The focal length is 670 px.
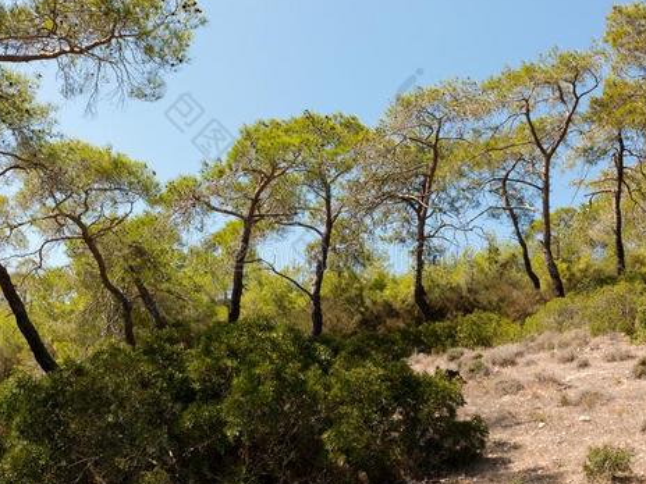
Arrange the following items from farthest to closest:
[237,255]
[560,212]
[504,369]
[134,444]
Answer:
[560,212] > [237,255] > [504,369] > [134,444]

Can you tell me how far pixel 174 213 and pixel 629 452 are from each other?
13.8 meters

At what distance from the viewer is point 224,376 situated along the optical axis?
26.3ft

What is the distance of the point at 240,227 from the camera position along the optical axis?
21.5 metres

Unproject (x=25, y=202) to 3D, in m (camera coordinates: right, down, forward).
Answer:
(-7.04, -0.94, 15.79)

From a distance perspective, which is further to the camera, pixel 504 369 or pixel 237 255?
pixel 237 255

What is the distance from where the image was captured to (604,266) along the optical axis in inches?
882

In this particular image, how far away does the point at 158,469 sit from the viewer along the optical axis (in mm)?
6871

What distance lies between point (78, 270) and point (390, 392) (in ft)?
43.5

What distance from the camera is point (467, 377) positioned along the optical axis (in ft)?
42.8

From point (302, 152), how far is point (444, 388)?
1206 centimetres

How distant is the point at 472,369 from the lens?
13.2 meters

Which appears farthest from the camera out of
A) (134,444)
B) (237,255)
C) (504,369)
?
(237,255)

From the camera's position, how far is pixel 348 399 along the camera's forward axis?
24.5 ft

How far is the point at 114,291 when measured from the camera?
1662 centimetres

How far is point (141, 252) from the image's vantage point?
57.7ft

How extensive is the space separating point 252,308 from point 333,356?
1419cm

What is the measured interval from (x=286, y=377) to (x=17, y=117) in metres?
6.10

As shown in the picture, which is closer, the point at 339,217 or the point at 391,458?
the point at 391,458

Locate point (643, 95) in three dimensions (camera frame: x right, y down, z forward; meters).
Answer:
(9.35, -4.28, 19.41)

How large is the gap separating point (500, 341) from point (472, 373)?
13.4 ft

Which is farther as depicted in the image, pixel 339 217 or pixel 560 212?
pixel 560 212

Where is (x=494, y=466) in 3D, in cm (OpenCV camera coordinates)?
(193, 252, 742)
